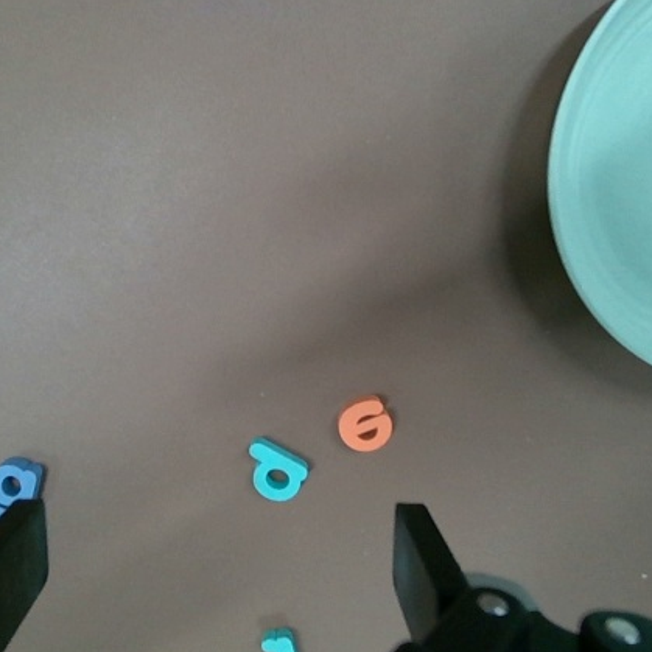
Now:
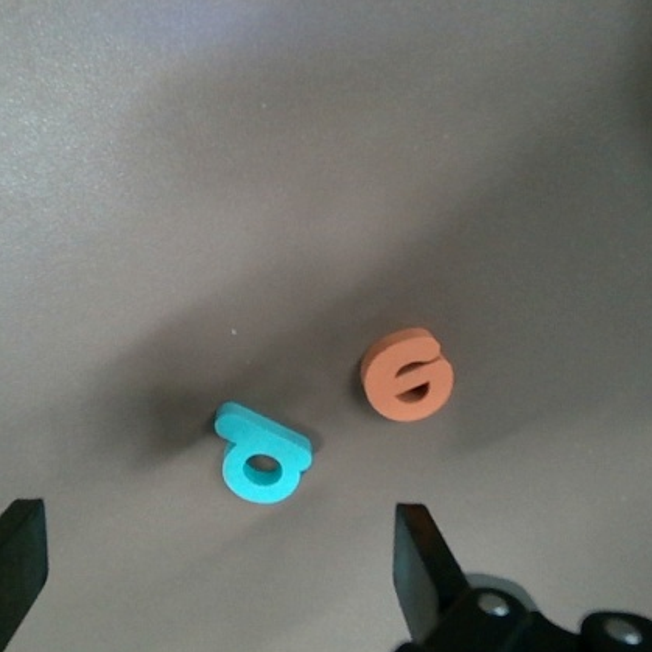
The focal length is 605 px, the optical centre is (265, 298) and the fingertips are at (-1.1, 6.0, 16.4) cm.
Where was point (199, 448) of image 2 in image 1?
[239, 464]
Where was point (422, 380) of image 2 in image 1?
[373, 426]
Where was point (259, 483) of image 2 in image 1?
[275, 487]
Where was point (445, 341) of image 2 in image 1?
[386, 403]
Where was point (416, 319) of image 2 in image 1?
[368, 390]
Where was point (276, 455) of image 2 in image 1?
[286, 470]
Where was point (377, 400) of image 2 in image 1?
[346, 438]
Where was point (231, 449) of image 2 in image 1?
[258, 465]
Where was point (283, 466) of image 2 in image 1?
[290, 477]
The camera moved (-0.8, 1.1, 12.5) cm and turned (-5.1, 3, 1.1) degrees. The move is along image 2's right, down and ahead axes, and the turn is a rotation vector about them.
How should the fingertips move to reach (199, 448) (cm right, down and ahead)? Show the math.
In image 1: (239, 464)
Lens distortion: small
Without the rotation = (239, 464) rotated by (5.1, -3, -1.1) degrees = (211, 409)
Disparity in y = 409 - 448 = -39 px
Pixels from centre = 409 - 298 = 111 px
Depth = (focal length * move down - pixels from centre * move ahead) / disparity = (605 * 1.1 - 111 * 12.5) / (-39) = (665.5 - 1387.5) / (-39) = -722 / (-39) = 18.5 cm
Right of the camera = (x - centre x) * depth / focal length = (199 - 265) * 18.5 / 605 = -2.0 cm
Down from the camera = (y - centre y) * depth / focal length = (448 - 298) * 18.5 / 605 = 4.6 cm
Offset = (right, down, depth) - fingertips = (-2.0, 4.6, 18.5) - (-1.1, 6.0, 16.4) = (-0.9, -1.4, 2.1) cm
Between the fingers? no
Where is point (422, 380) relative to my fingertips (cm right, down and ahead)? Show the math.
In image 1: (373, 426)
Lens distortion: small
Without the rotation = (373, 426) rotated by (5.1, -3, -1.1) degrees = (341, 368)
Disparity in x = 341 - 422 = -81 px
Pixels from centre = 341 - 265 = 76 px
Depth = (focal length * move right - pixels from centre * move ahead) / disparity = (605 * (-0.8) - 76 * 12.5) / (-81) = (-484 - 950) / (-81) = -1434 / (-81) = 17.7 cm
Right of the camera = (x - centre x) * depth / focal length = (422 - 265) * 17.7 / 605 = 4.6 cm
Down from the camera = (y - centre y) * depth / focal length = (380 - 298) * 17.7 / 605 = 2.4 cm
Offset = (right, down, depth) - fingertips = (4.6, 2.4, 17.7) - (-1.1, 6.0, 16.4) = (5.7, -3.6, 1.3) cm
Between the fingers? no
